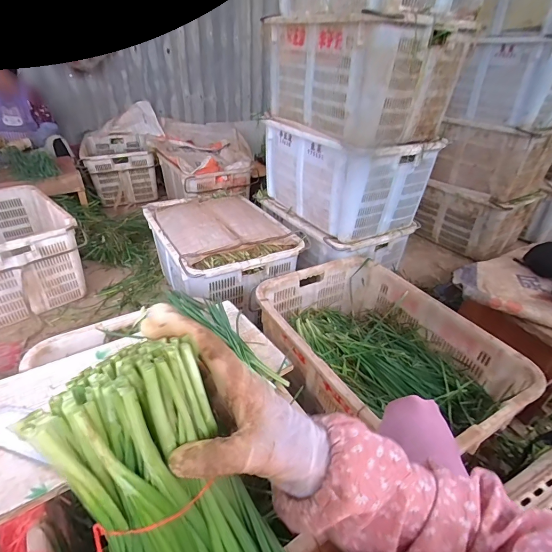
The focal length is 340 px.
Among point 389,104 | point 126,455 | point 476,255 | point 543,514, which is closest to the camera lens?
point 126,455

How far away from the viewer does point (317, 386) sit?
90.7 cm

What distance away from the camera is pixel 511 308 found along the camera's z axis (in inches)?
40.47

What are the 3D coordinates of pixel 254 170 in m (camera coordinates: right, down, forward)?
(-0.156, -0.765, 2.524)

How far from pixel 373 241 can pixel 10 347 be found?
1540 mm

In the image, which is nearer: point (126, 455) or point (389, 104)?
point (126, 455)

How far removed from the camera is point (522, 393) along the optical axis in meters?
0.841

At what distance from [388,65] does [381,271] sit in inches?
26.08

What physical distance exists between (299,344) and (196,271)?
47.0cm

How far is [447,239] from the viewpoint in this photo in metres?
2.504

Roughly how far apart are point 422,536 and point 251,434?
0.642 ft

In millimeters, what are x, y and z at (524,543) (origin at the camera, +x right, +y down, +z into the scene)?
(208, 225, 290)

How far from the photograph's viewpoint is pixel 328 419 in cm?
29.5

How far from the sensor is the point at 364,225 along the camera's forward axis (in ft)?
4.564

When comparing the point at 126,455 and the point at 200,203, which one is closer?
the point at 126,455

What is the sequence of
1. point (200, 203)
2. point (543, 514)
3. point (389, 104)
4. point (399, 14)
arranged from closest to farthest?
1. point (543, 514)
2. point (399, 14)
3. point (389, 104)
4. point (200, 203)

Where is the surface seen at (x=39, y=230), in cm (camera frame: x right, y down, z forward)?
(-139.9, -27.0, 202.1)

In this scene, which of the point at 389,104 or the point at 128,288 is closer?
the point at 389,104

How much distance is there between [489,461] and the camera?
1.065m

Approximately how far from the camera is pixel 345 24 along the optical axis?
1.107 metres

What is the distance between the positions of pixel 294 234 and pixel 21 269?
1.118m

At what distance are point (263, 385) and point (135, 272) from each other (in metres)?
1.837

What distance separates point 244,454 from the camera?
0.737 feet
